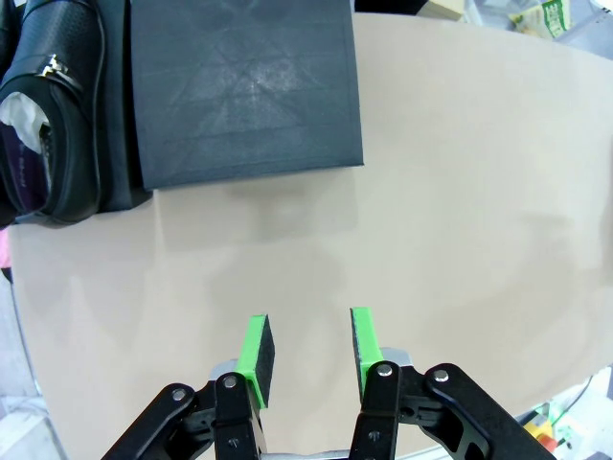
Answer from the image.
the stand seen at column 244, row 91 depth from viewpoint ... 29.5 centimeters
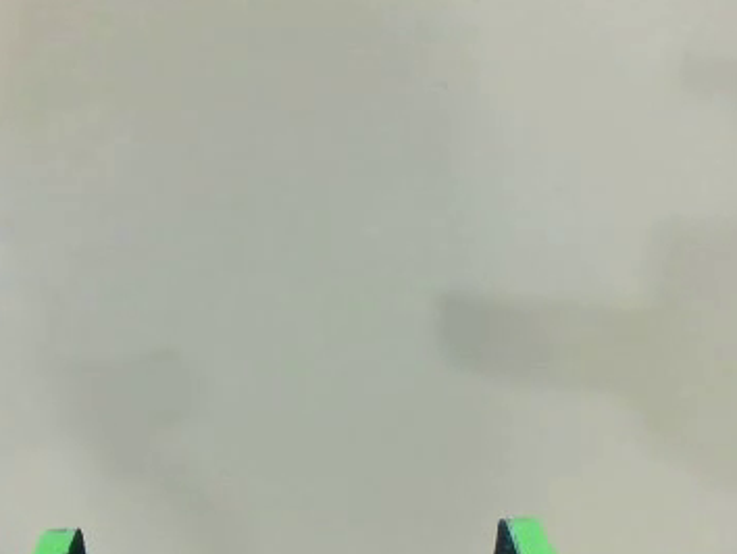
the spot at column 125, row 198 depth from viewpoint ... 36.3 centimeters
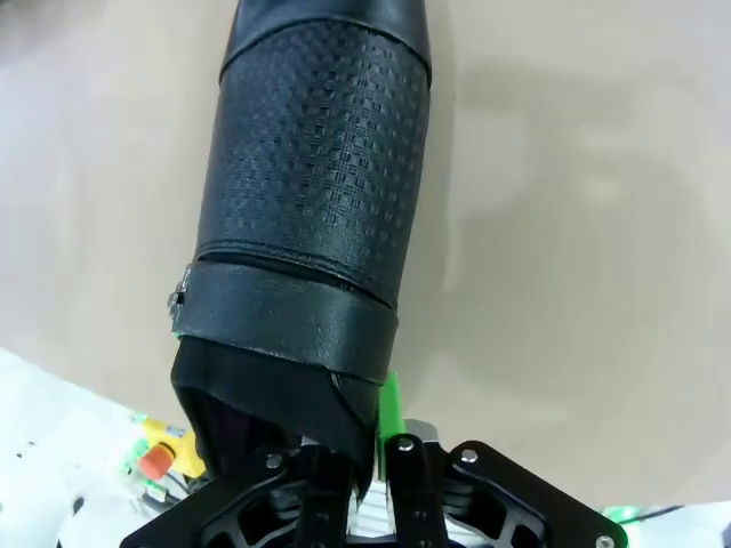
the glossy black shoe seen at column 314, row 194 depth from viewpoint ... 10.3 centimeters
